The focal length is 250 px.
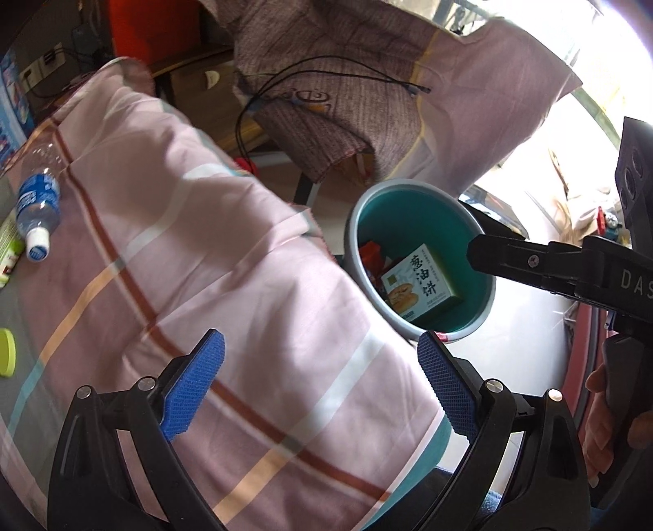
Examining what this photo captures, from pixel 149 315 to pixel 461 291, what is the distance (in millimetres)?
404

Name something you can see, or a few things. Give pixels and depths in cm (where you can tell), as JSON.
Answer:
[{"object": "green food box", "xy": [420, 286], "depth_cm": 34.7}, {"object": "yellow-green cap", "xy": [6, 351]}, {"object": "plastic water bottle", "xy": [39, 208]}, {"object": "pink striped cloth", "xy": [204, 253], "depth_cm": 17.6}, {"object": "teal bin", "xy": [486, 286], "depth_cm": 30.1}]

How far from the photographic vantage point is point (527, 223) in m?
1.037

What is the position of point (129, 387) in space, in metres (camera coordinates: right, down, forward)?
(-0.130, 0.084, 0.120)

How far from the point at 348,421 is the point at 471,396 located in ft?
0.351

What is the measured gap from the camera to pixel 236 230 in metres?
0.173

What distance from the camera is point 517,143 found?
14.17 inches

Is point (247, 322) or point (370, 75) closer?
point (247, 322)

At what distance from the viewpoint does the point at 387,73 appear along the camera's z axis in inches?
14.77

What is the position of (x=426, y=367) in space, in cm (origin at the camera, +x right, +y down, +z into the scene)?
(4.9, 4.7, 10.0)

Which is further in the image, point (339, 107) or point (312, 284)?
point (339, 107)

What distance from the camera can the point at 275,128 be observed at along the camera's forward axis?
1.233 ft

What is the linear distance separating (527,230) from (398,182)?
123.1cm

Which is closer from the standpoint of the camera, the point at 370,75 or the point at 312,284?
the point at 312,284

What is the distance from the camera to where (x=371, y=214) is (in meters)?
0.374

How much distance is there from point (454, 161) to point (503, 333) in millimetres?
691

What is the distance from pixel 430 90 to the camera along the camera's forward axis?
15.39 inches

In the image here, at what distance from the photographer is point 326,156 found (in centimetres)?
35.0
